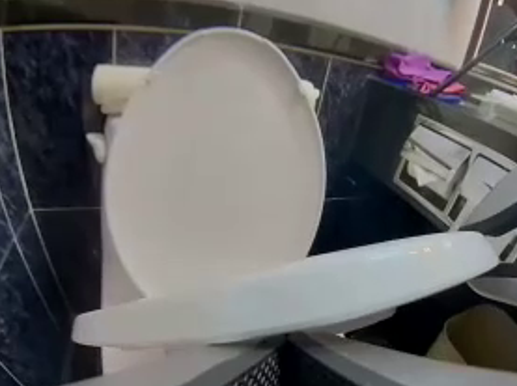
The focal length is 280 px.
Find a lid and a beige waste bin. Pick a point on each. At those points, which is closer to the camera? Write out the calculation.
Lid: at (215, 165), depth ≈ 42.3 cm
Beige waste bin: at (484, 338), depth ≈ 69.5 cm
Depths: 42.3 < 69.5
Closer: lid
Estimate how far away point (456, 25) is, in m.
0.68
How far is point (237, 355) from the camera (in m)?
0.09
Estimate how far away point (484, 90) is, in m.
0.76
